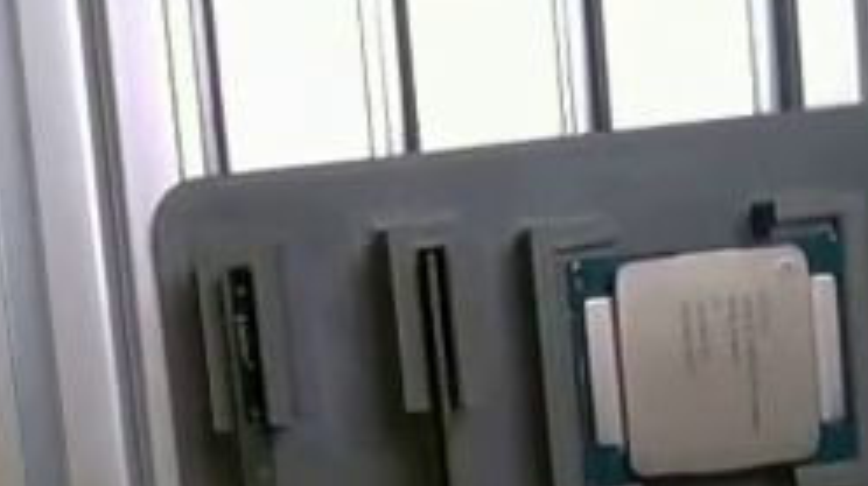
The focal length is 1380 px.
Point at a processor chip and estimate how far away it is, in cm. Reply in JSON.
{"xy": [712, 326], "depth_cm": 26.4}
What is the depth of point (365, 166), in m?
0.278
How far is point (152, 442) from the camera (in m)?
0.291
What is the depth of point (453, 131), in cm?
28.4
